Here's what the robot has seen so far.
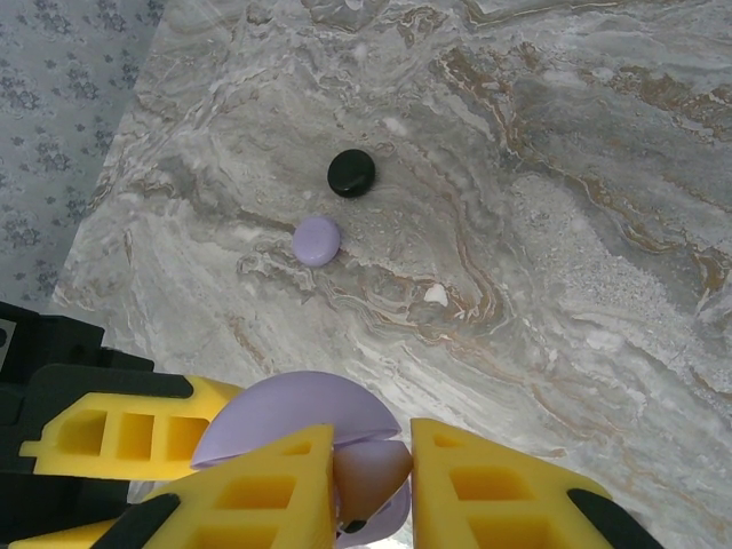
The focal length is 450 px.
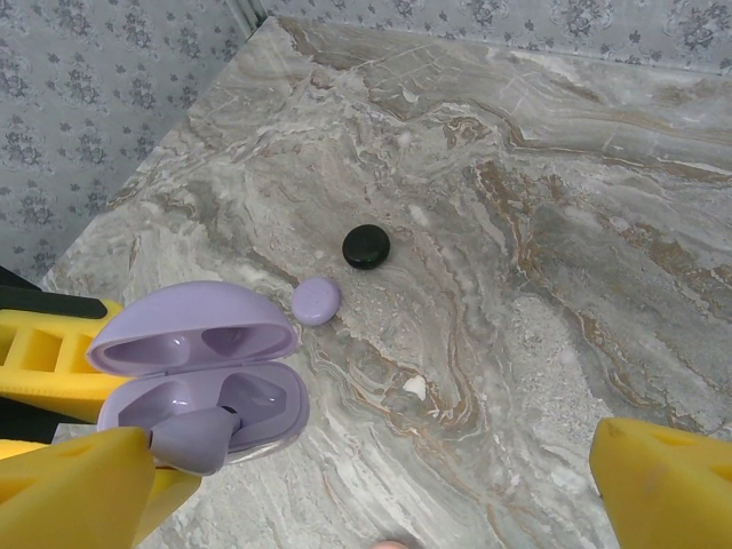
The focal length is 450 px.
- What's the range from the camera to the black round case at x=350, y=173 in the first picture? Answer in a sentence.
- I'd say 43.2 cm.
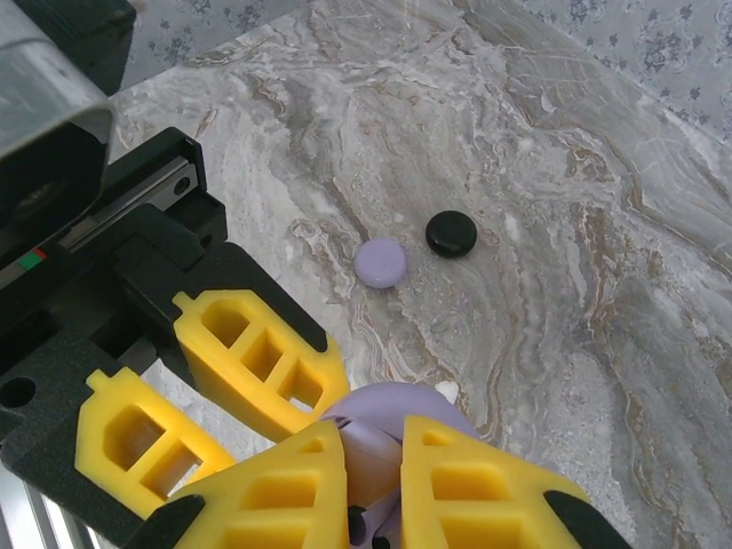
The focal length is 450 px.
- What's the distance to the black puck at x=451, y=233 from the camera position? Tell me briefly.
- 42.7 cm or so.
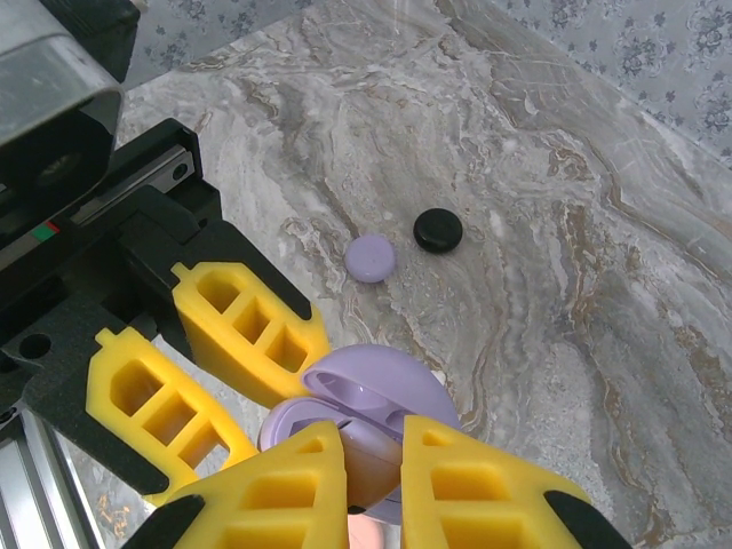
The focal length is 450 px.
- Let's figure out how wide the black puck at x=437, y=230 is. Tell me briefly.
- 4.9 cm, roughly.
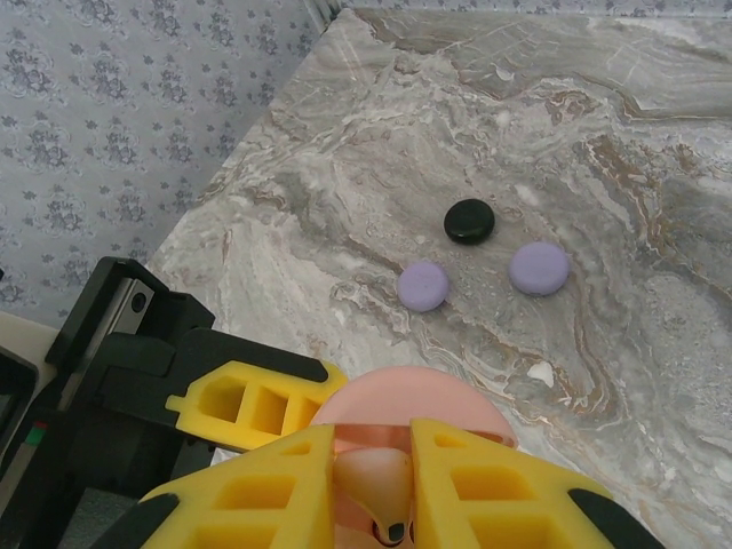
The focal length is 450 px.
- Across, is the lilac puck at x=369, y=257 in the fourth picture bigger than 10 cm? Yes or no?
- no
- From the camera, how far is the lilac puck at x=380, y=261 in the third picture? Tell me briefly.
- Somewhere near 41.8 cm.
